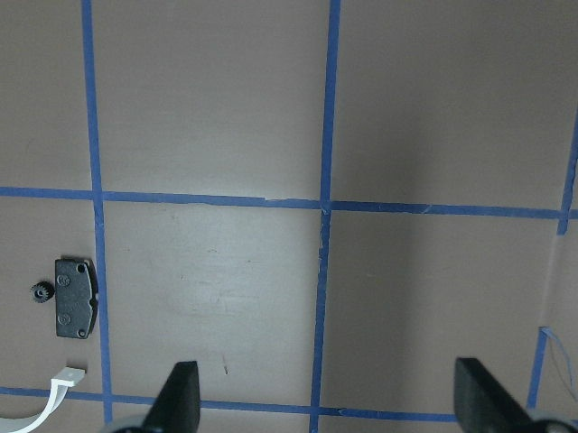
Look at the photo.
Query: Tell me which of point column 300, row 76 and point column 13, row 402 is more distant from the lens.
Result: Point column 13, row 402 is the farther one.
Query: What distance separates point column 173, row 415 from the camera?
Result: Point column 173, row 415 sits about 0.116 m away.
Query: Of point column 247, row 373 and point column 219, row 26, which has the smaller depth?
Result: Point column 219, row 26, by the look of it.
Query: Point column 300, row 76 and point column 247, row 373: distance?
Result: About 0.328 m apart.
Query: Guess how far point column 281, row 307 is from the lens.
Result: The depth is 0.457 m.
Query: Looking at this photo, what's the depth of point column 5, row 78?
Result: Its depth is about 0.423 m.
